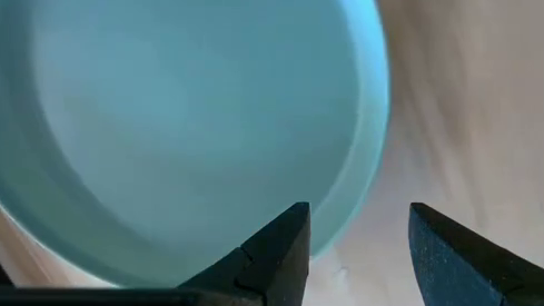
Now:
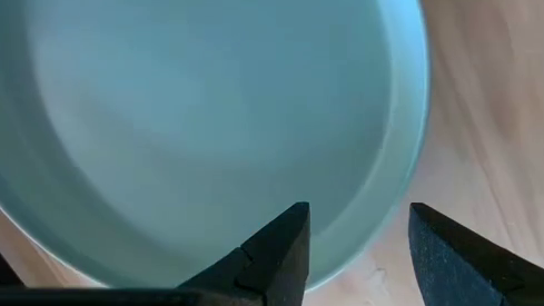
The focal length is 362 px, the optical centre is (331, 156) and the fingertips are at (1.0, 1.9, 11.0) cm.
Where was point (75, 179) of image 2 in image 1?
[68, 178]
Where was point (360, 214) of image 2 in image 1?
[327, 214]
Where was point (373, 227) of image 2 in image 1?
[337, 226]
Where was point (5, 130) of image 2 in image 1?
[5, 127]
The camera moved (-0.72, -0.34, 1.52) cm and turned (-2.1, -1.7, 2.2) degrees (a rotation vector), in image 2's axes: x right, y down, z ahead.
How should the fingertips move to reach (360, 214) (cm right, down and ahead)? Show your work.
Same point in image 1: (327, 214)
Lens distortion: small
With the camera's turn undone = (327, 214) rotated by (2.1, 1.7, -2.2) degrees = (340, 200)
Disparity in x = 340 - 360 = -20 px
Pixels from centre = 340 - 331 = 9 px
Depth = (focal length * move right - pixels from centre * move ahead) / disparity = (362 * (-0.72) - 9 * 1.52) / (-20) = (-260.64 - 13.68) / (-20) = -274.32 / (-20) = 13.7 cm
Right of the camera = (x - centre x) * depth / focal length = (360 - 331) * 13.7 / 362 = 1.1 cm
Down from the camera = (y - centre y) * depth / focal length = (214 - 156) * 13.7 / 362 = 2.2 cm
Offset = (right, down, depth) - fingertips = (1.1, 2.2, 13.7) - (1.0, 1.9, 11.0) = (0.1, 0.3, 2.7) cm
Between the fingers? no
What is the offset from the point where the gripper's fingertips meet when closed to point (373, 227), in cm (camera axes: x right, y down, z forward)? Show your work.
Same point in image 1: (337, 226)
Lens distortion: small
With the camera's turn undone = (337, 226) rotated by (2.1, 1.7, -2.2) degrees = (350, 212)
Disparity in x = 350 - 373 = -23 px
Pixels from centre = 350 - 331 = 19 px
Depth = (focal length * move right - pixels from centre * move ahead) / disparity = (362 * (-0.72) - 19 * 1.52) / (-23) = (-260.64 - 28.88) / (-23) = -289.52 / (-23) = 12.6 cm
Right of the camera = (x - centre x) * depth / focal length = (373 - 331) * 12.6 / 362 = 1.5 cm
Down from the camera = (y - centre y) * depth / focal length = (227 - 156) * 12.6 / 362 = 2.5 cm
Offset = (right, down, depth) - fingertips = (1.5, 2.5, 12.6) - (1.0, 1.9, 11.0) = (0.5, 0.6, 1.6) cm
Between the fingers? maybe
